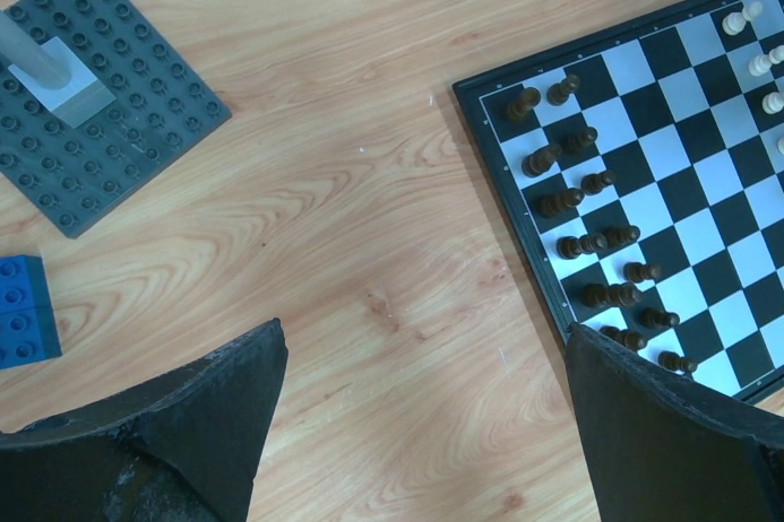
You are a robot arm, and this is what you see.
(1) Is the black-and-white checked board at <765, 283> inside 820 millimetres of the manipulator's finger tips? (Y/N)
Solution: Y
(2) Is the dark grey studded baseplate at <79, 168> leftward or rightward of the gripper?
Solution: Left
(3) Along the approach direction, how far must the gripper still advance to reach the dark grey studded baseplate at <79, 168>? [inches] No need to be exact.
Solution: About 6 inches
